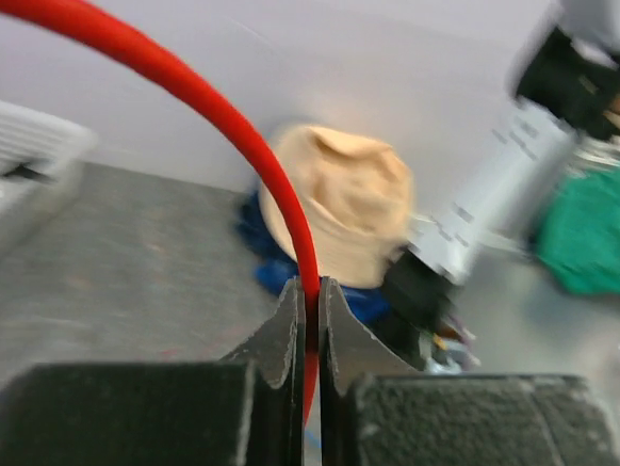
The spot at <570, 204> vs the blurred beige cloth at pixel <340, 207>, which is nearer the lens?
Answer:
The blurred beige cloth at pixel <340, 207>.
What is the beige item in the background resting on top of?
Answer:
Something blue
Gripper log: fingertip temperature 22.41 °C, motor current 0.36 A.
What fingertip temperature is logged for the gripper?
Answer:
22.41 °C
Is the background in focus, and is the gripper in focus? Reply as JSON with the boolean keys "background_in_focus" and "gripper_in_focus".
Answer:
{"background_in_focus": false, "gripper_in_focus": true}
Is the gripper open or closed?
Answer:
The gripper is closed, with its fingers pinching a thin object.
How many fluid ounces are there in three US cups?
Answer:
Three US cups hold 24 US fluid ounces.
